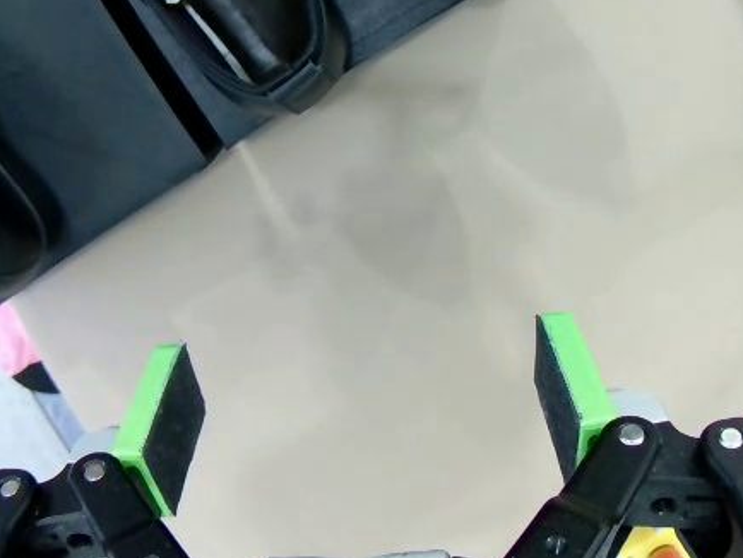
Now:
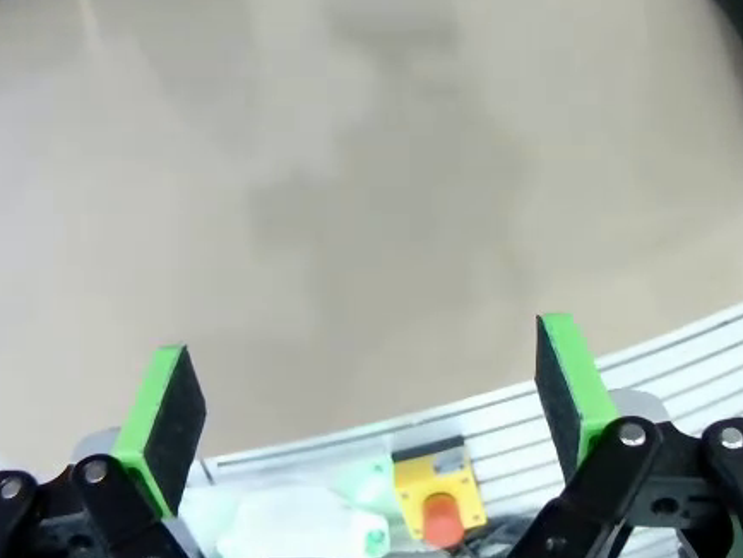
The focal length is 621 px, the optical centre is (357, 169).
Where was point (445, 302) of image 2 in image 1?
[663, 385]
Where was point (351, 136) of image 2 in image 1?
[558, 265]
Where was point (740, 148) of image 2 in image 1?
out of view
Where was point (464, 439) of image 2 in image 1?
hidden
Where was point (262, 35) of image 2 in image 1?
[456, 191]
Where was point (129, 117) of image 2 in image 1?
[339, 296]
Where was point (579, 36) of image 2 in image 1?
[729, 121]
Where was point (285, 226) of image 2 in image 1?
[512, 361]
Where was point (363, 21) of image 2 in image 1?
[547, 157]
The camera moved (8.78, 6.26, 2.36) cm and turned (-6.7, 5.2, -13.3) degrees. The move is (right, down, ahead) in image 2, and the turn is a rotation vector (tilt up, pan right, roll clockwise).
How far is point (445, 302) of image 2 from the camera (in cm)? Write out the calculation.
Same point in image 1: (663, 385)
Lens distortion: too large to triangulate
Estimated depth: about 40.1 cm
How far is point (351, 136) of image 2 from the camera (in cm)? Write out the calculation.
Same point in image 1: (558, 265)
Lens distortion: too large to triangulate
Estimated depth: about 38.8 cm
